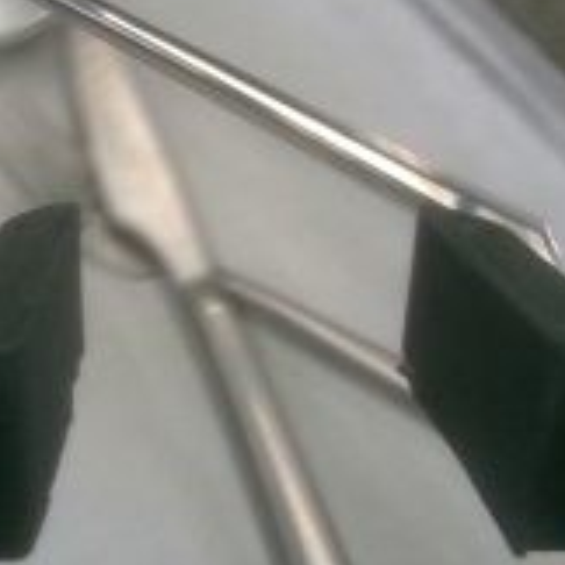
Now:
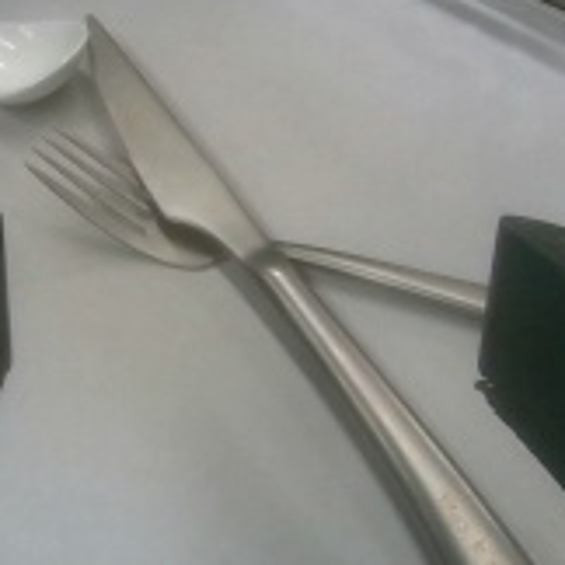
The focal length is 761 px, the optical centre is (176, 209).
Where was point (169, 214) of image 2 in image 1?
[117, 215]
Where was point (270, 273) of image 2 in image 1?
[208, 307]
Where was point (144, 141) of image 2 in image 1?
[108, 122]
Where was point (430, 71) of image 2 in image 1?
[417, 109]
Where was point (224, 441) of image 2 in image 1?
[125, 472]
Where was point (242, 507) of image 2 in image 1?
[128, 544]
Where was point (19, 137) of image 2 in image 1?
out of view
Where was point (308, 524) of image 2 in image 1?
out of view
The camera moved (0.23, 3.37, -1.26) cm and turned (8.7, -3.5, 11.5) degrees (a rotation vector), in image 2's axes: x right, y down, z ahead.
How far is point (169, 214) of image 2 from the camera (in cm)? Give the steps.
Match in image 1: (117, 215)
Lens distortion: small
Without the rotation = (117, 215) rotated by (-8.7, 3.5, -11.5) degrees = (177, 338)
Parallax in y = 338 - 214 = 124 px
Pixels from centre = 338 - 209 = 129 px
Depth = (focal length * move down - pixels from centre * move ahead) / parallax = (761 * 3.37 - 129 * (-1.26)) / 124 = (2564.57 - (-162.54)) / 124 = 2727.11 / 124 = 22.0 cm
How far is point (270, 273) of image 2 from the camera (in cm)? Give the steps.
Match in image 1: (208, 307)
Lens distortion: small
Without the rotation = (208, 307) rotated by (-8.7, 3.5, -11.5) degrees = (288, 414)
Parallax in y = 414 - 273 = 141 px
Pixels from centre = 414 - 209 = 205 px
Depth = (focal length * move down - pixels from centre * move ahead) / parallax = (761 * 3.37 - 205 * (-1.26)) / 141 = (2564.57 - (-258.3)) / 141 = 2822.87 / 141 = 20.0 cm
